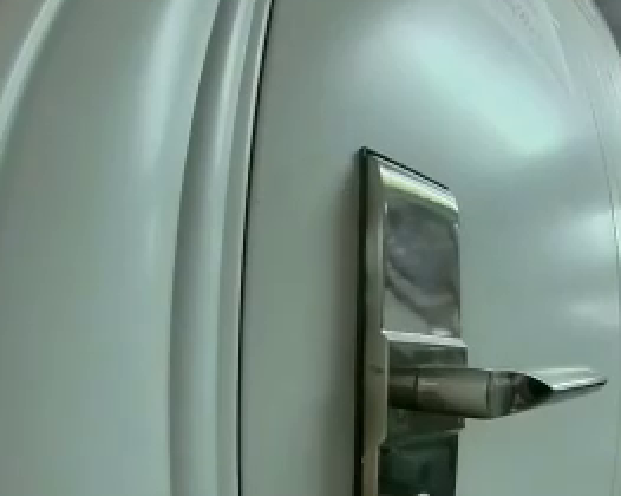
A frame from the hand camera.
Query: How far off is the point at column 421, row 83 from whoever took this picture?
[A] 50.1 centimeters
[B] 35.2 centimeters
[C] 24.7 centimeters
Result: C
Query: The point at column 90, row 246 or the point at column 617, row 334: which one is nearer the camera?
[A] the point at column 90, row 246
[B] the point at column 617, row 334
Result: A
Query: Which is farther from the spot the photo was taken from, the point at column 480, row 116 or the point at column 435, row 119?
[A] the point at column 435, row 119
[B] the point at column 480, row 116
Result: B
Query: Which object lies further away from the lens, the point at column 180, row 225 or the point at column 83, row 192?
[A] the point at column 180, row 225
[B] the point at column 83, row 192
Result: A
